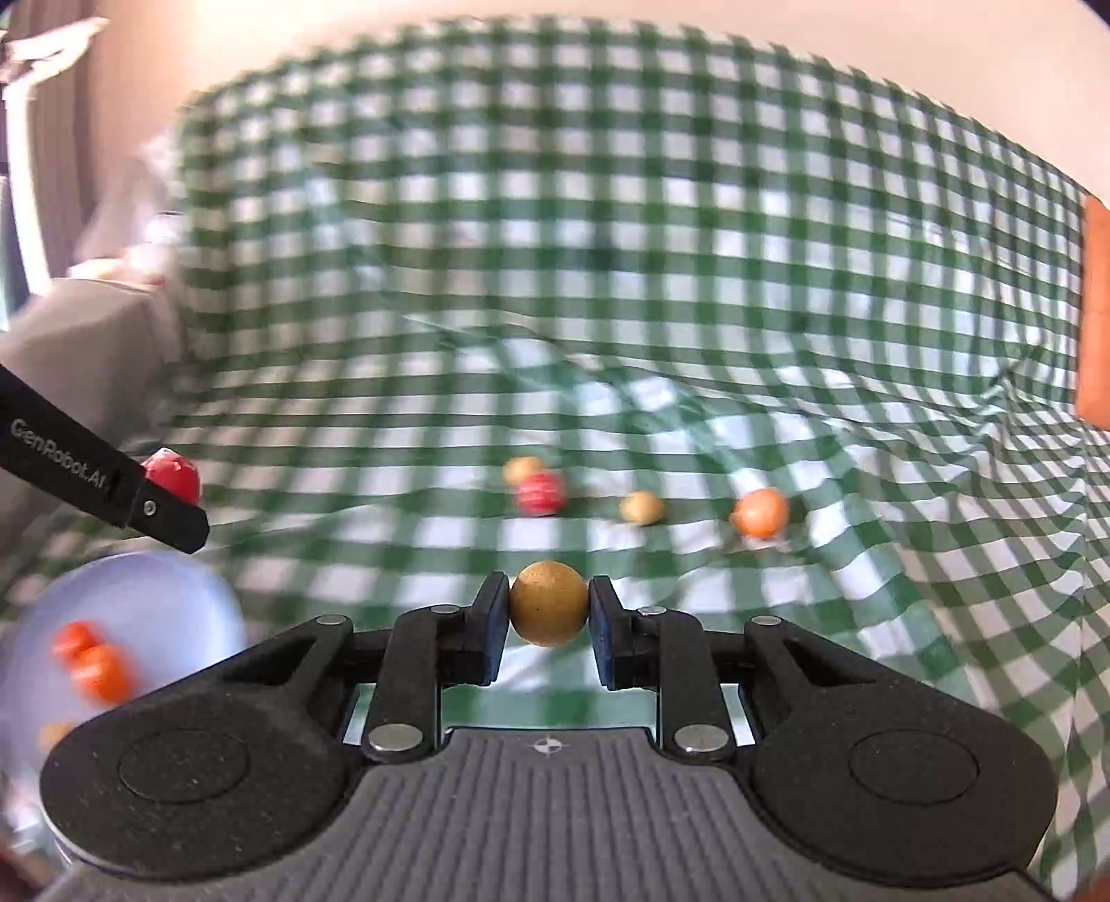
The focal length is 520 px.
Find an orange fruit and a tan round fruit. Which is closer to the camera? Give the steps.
Orange fruit: at (760, 512), depth ~ 35.5 cm
Tan round fruit: at (549, 602), depth ~ 12.3 cm
Comparison: 12.3 < 35.5
Closer to the camera: tan round fruit
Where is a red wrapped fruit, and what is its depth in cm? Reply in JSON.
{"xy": [540, 492], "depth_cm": 36.9}
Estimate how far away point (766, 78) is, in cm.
46.4
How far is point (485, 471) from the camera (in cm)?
41.6
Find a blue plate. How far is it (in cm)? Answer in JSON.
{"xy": [167, 597], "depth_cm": 26.6}
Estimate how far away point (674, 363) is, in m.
0.536
